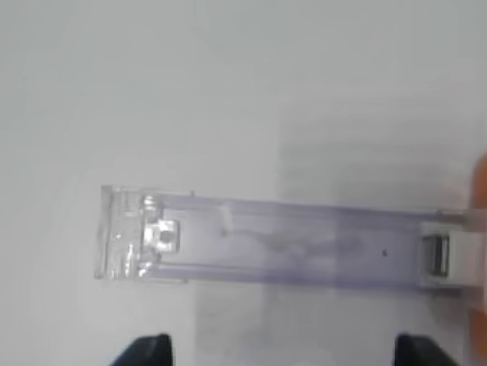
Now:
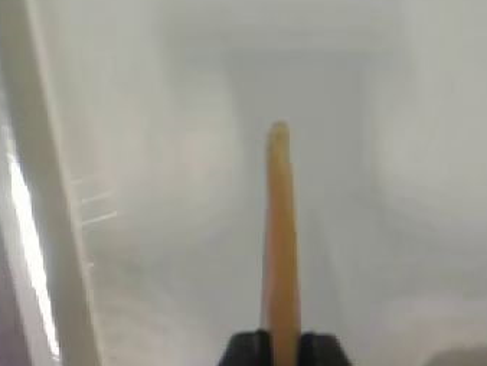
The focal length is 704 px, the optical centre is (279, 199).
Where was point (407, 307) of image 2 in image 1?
out of view
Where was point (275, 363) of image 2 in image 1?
on the gripper
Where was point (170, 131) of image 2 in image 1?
out of view
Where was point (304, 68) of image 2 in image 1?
out of view
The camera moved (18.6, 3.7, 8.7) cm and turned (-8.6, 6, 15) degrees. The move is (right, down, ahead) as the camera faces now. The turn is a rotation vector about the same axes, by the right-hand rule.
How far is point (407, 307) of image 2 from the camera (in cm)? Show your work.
In image 1: out of view, so can't triangulate
Depth by eye ≈ 25.5 cm
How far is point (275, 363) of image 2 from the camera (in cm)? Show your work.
In image 1: it moves with the camera, so can't triangulate
Depth by eye ≈ 10.5 cm
